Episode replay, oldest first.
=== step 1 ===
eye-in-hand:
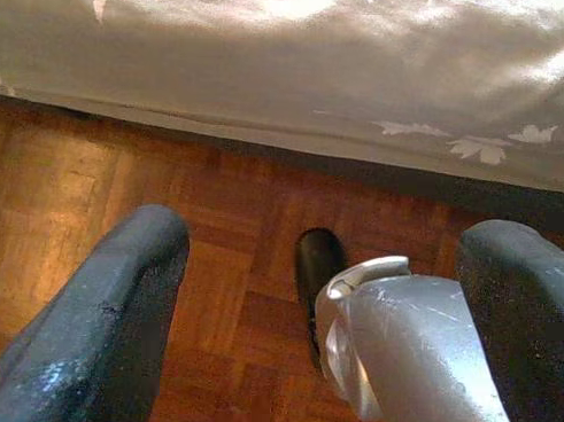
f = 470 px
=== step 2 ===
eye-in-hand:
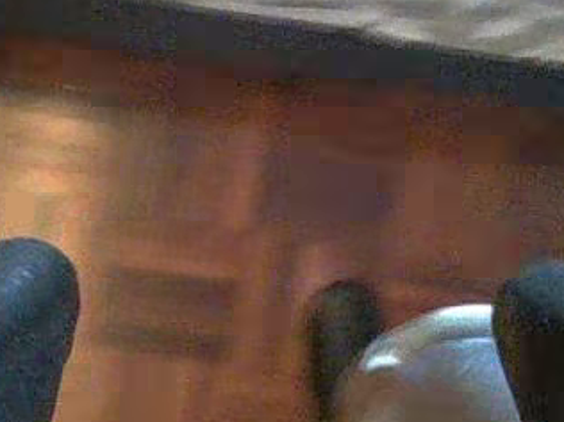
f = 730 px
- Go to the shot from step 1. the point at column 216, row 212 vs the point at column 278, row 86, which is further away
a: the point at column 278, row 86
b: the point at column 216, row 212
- b: the point at column 216, row 212
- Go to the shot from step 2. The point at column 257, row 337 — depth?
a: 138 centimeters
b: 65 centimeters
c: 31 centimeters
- b: 65 centimeters
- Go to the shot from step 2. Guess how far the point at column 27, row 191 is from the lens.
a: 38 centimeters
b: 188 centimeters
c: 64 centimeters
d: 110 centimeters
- c: 64 centimeters
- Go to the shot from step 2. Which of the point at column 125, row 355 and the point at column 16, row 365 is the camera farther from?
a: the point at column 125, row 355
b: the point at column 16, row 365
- a: the point at column 125, row 355
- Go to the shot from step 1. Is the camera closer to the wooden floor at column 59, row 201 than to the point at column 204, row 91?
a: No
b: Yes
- a: No
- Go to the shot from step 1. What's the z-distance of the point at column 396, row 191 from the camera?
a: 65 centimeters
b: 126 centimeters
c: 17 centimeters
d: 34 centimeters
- a: 65 centimeters
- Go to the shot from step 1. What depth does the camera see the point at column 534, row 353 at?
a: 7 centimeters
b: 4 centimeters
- a: 7 centimeters
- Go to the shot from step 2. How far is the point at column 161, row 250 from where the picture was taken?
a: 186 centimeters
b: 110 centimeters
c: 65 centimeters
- c: 65 centimeters
